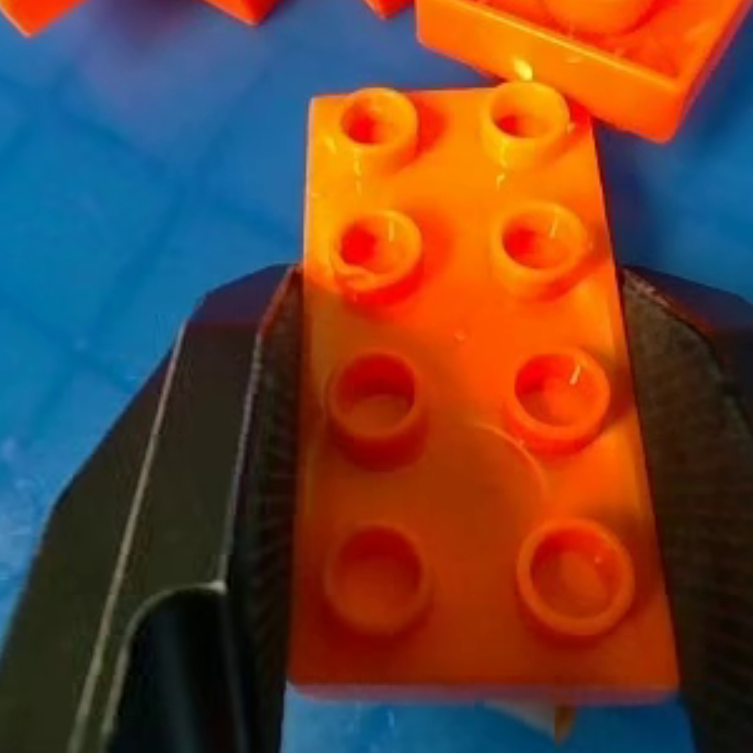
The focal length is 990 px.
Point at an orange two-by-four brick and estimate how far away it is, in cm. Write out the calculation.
Location: (468, 410)
Edges: (482, 696), (502, 84)
Size in the image = √((502 - 482)² + (696 - 84)²) = 612 px
Actual size ≈ 6.1 cm
Distance from the camera = focal length · actual size / size in the image = 990 · 6.1 / 612 = 9.9 cm
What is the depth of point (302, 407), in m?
0.095
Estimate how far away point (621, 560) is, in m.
0.080
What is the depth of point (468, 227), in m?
0.104
